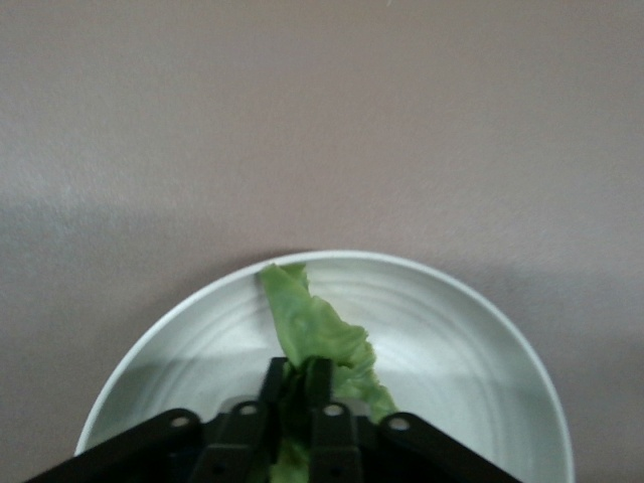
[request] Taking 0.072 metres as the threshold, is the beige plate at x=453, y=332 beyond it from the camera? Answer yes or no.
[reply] yes
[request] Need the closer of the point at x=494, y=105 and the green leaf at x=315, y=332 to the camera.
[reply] the green leaf at x=315, y=332
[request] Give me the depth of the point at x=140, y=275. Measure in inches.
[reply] 6.6 inches
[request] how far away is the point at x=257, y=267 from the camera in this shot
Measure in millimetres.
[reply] 147 millimetres
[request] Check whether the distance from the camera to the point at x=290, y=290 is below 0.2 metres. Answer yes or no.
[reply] yes
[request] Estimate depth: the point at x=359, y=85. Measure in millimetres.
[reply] 179 millimetres
